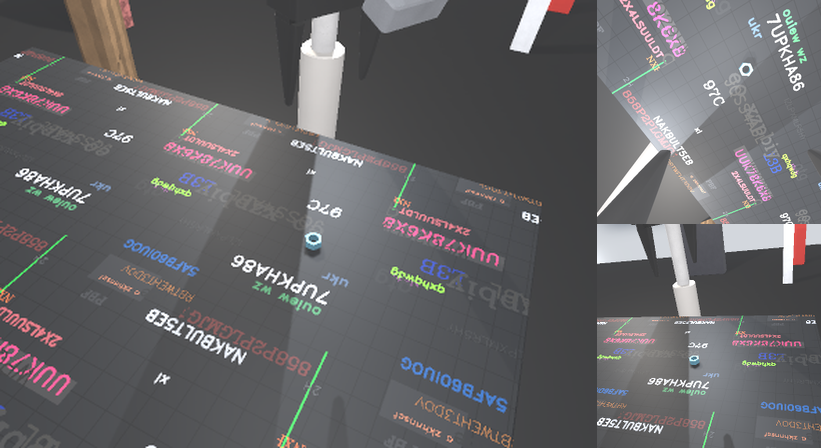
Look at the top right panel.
| left or right from the jaws to the nut | right |
| the nut observed depth | 26.9 centimeters |
